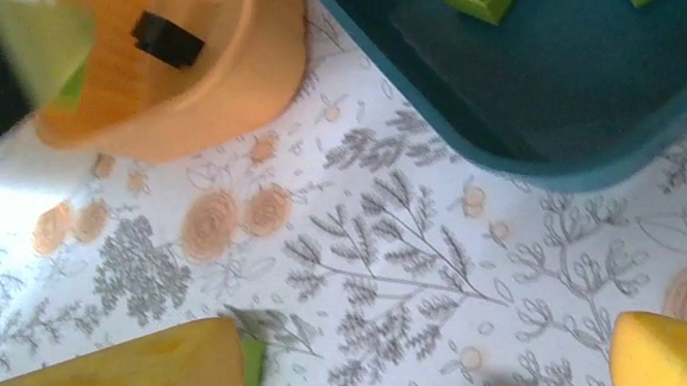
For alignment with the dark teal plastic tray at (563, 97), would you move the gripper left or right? right
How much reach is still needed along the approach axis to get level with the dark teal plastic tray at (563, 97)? 6.3 inches
